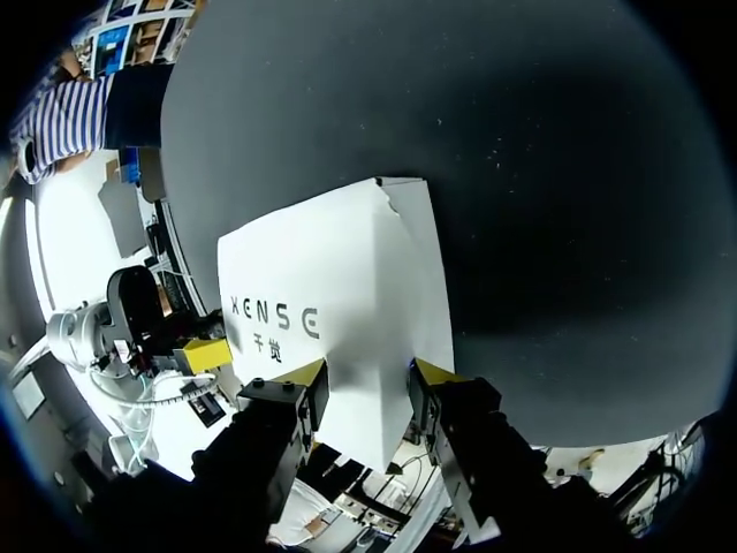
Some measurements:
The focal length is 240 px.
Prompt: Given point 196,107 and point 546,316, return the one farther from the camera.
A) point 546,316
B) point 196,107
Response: B) point 196,107

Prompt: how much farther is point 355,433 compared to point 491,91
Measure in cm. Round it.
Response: 4 cm.

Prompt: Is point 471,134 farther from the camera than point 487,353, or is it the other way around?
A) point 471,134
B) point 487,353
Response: B) point 487,353

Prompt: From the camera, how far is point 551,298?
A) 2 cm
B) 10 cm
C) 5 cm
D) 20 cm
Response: B) 10 cm

